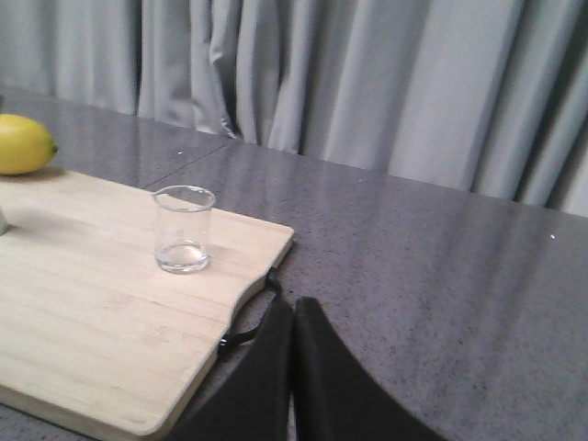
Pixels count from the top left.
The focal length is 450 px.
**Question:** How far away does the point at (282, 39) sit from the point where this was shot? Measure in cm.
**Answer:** I'd say 75.5 centimeters.

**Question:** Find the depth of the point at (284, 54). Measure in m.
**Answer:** Estimated at 0.766 meters.

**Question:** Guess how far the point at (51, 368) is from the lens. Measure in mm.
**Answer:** The camera is 264 millimeters from the point at (51, 368).

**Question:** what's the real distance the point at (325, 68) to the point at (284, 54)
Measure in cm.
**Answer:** I get 7.8 centimeters.

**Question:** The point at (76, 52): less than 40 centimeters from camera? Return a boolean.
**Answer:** false

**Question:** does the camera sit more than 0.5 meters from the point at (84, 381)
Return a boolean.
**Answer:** false

